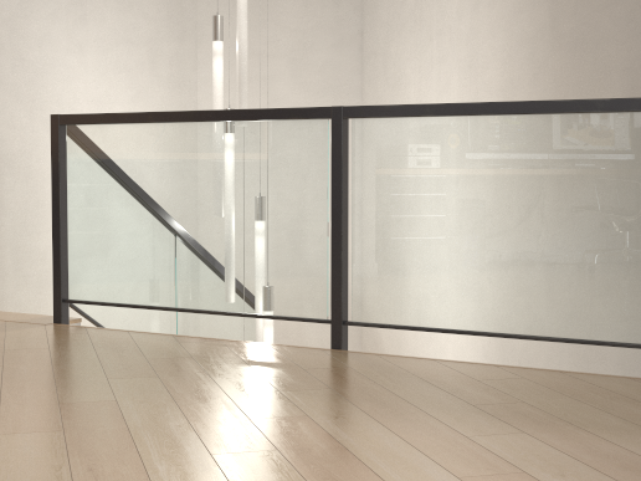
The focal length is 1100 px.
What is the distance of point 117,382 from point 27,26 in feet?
10.5

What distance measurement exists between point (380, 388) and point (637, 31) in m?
1.91

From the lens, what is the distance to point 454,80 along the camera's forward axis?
643 cm

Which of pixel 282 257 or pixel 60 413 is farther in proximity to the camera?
pixel 282 257

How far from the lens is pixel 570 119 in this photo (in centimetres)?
404

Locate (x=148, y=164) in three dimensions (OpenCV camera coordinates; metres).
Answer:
(-0.78, -0.34, 5.02)

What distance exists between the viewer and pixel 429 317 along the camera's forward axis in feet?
14.3

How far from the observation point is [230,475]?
2691mm

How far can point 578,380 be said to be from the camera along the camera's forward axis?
3.89 meters

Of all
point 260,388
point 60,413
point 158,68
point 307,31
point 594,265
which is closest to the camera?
point 60,413

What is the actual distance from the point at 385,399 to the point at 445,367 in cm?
64

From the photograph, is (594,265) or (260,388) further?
(594,265)

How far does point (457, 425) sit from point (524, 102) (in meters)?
1.43

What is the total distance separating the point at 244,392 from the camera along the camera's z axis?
3.69 meters

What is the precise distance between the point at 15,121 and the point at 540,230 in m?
3.45

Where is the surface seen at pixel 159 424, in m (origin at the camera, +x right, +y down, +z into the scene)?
(-0.47, 0.54, 3.23)

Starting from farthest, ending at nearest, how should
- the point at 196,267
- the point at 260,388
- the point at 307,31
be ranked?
the point at 307,31 → the point at 196,267 → the point at 260,388

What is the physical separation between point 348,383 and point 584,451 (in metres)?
1.11

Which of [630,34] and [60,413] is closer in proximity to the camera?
[60,413]

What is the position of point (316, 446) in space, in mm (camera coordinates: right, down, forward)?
(-12, 556, 2966)

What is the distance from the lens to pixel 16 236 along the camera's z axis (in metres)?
6.36

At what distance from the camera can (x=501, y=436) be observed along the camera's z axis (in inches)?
121

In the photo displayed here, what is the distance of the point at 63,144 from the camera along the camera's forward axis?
528 centimetres
